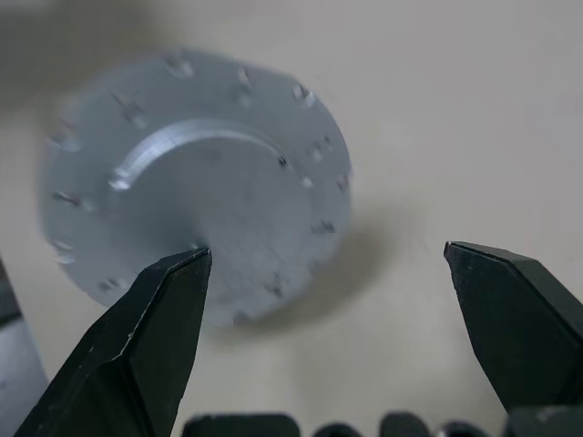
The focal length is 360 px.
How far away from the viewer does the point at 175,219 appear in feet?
0.34

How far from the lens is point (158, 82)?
9.0 centimetres

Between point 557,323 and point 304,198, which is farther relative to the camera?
point 304,198

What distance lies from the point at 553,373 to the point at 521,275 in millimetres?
19

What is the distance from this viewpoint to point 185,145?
3.94 inches

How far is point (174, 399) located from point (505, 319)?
0.07 meters

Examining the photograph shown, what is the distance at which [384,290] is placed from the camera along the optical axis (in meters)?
0.18

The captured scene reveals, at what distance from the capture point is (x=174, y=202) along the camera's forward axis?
104 millimetres

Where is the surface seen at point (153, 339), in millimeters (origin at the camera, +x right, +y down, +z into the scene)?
(-24, 22, 64)

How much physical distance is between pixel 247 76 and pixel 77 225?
0.205ft

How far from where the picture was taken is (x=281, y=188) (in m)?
0.11

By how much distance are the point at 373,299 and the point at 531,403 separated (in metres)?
0.11

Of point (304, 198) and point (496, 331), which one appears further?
point (304, 198)

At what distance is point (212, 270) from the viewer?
0.12 meters

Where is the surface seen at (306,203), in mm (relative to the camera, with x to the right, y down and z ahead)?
(7, -4, 118)

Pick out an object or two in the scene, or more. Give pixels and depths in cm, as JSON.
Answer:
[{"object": "lid", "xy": [197, 222], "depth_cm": 10.7}]

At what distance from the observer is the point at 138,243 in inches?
4.10
